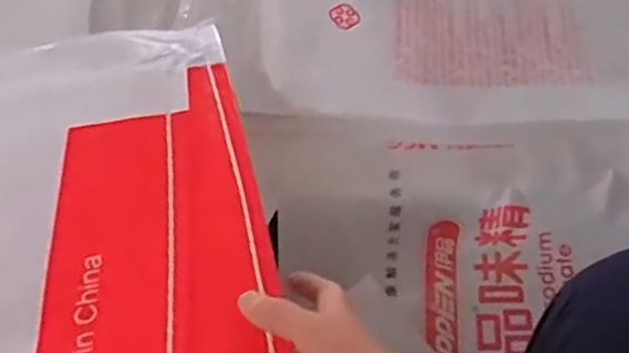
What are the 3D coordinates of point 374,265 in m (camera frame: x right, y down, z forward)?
(0.081, 0.115, 0.878)

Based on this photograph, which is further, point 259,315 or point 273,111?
point 273,111

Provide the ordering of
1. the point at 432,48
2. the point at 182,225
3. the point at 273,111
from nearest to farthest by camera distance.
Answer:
the point at 182,225 < the point at 273,111 < the point at 432,48

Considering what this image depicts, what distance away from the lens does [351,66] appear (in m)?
0.88

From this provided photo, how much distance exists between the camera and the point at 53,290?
1.761 ft

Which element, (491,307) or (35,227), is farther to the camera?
(491,307)

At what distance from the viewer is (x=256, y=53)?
0.80 metres

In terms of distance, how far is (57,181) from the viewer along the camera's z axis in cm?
58.9

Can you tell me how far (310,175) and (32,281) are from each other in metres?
0.38

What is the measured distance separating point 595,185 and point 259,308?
1.834ft

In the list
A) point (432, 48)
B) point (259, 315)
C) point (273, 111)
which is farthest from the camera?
point (432, 48)

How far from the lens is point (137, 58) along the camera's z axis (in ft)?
2.13

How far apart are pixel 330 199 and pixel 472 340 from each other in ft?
0.86

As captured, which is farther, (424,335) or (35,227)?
(424,335)

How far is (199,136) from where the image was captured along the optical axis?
59.3 cm

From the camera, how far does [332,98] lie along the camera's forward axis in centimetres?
85.8

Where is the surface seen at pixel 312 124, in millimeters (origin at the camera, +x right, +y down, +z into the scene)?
(0, -66, 831)

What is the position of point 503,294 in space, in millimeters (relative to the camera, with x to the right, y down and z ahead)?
(256, 160, 877)

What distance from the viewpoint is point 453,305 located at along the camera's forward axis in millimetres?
879

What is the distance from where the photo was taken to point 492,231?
875mm

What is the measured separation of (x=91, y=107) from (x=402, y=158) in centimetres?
40.1

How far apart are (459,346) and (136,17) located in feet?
1.86

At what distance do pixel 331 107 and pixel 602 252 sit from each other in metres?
0.42
